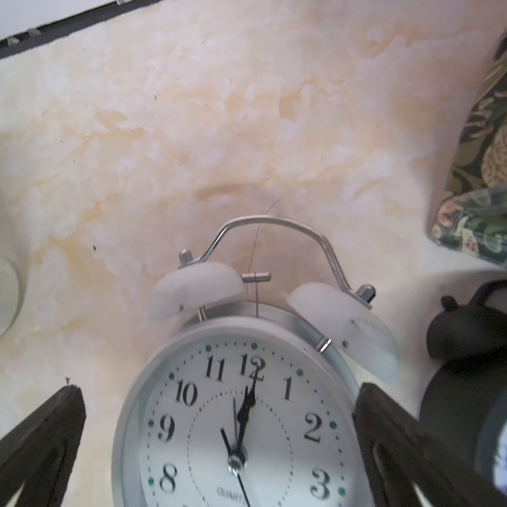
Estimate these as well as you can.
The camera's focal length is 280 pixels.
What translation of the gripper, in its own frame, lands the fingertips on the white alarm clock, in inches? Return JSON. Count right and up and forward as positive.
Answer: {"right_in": 0.4, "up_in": -0.9, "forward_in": 0.3}
